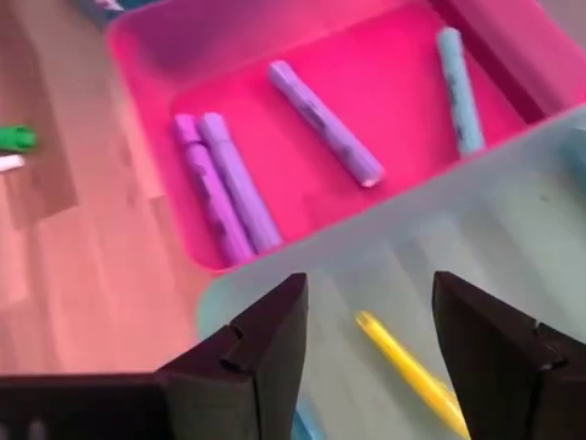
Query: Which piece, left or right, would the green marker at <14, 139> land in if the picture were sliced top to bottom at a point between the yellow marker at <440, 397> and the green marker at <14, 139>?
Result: left
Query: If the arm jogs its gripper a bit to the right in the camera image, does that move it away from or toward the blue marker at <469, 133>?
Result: toward
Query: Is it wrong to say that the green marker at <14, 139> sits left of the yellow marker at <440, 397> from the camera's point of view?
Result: no
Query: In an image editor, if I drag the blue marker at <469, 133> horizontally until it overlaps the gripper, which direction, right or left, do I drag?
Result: left
